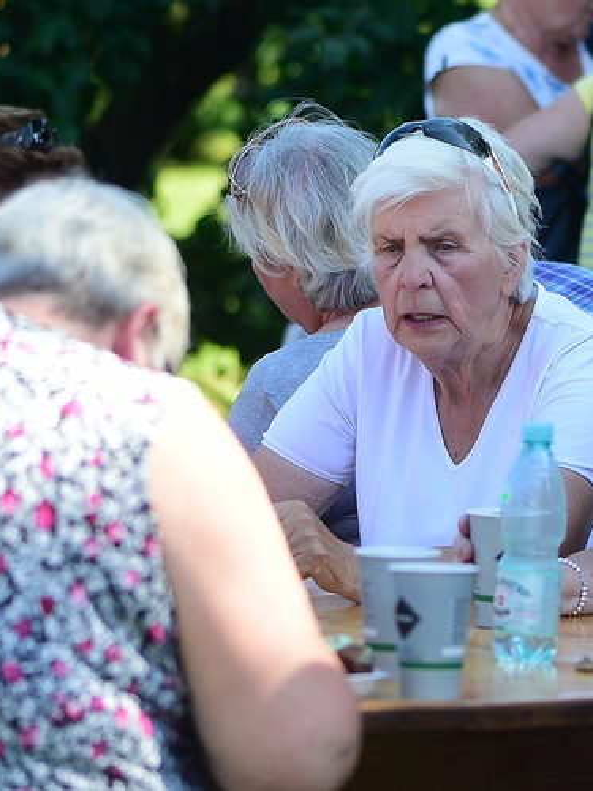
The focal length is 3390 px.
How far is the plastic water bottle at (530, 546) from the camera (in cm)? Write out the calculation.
Edge pixels: (541, 422), (521, 670)
True size ≈ 35.8 cm
Size in the image = √((541 - 521)² + (670 - 422)²) = 249 px
Distance = focal length × true size / size in the image = 3390 × 35.8 / 249 = 487.4 cm
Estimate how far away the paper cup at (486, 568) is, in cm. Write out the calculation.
Edge pixels: (479, 508), (490, 629)
True size ≈ 18.9 cm
Size in the image = √((490 - 479)² + (629 - 508)²) = 121 px
Distance = focal length × true size / size in the image = 3390 × 18.9 / 121 = 529.5 cm
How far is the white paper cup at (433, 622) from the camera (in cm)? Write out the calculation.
Edge pixels: (433, 561), (433, 700)
True size ≈ 17.3 cm
Size in the image = 700 - 561 = 139 px
Distance = focal length × true size / size in the image = 3390 × 17.3 / 139 = 421.9 cm
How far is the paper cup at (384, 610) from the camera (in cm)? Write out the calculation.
Edge pixels: (431, 548), (387, 674)
True size ≈ 17.1 cm
Size in the image = √((431 - 387)² + (674 - 548)²) = 133 px
Distance = focal length × true size / size in the image = 3390 × 17.1 / 133 = 435.9 cm
